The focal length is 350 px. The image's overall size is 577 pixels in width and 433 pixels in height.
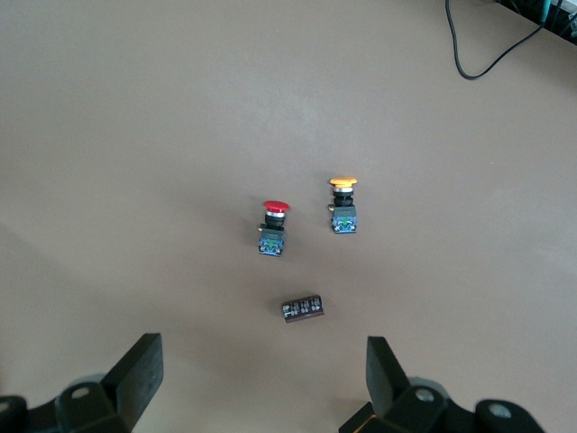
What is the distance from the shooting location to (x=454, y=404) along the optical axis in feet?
0.349

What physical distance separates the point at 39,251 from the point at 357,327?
521 mm

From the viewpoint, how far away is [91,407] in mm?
100

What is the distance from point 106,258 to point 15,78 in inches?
11.58

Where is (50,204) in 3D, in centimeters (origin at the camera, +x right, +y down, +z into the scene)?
(-37.2, -2.1, 53.6)

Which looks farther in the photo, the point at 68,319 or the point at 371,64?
the point at 68,319

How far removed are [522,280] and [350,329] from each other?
284 mm

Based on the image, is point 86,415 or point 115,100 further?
point 115,100

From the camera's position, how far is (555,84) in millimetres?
505

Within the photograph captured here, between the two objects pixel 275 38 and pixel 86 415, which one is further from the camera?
pixel 275 38

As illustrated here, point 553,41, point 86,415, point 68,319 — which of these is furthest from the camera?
point 68,319

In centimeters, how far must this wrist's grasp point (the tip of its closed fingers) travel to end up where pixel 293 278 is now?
39.0

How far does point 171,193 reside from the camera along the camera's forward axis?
1.747ft

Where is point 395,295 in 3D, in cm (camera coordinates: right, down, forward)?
(16.7, 12.4, 55.5)

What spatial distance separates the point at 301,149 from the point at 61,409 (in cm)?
45.8

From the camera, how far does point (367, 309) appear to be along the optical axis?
55.9 cm

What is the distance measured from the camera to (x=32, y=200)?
53.5 centimetres

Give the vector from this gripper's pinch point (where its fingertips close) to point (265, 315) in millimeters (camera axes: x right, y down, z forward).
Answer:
(-30, 97, 397)

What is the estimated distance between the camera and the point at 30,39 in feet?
1.641

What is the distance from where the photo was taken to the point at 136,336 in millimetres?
566

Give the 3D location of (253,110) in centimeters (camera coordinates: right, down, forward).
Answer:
(-5.4, -15.8, 51.3)

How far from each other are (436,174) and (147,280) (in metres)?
0.479

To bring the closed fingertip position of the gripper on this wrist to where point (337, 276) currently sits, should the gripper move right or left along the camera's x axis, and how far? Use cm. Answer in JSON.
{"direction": "right", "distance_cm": 8.5}

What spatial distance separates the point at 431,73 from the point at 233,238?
38.2 cm

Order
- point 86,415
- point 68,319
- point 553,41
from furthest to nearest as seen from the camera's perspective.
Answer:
1. point 68,319
2. point 553,41
3. point 86,415

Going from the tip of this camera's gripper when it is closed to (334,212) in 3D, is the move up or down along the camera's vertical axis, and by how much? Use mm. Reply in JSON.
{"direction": "up", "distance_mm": 68}

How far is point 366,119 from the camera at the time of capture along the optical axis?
51.4 centimetres
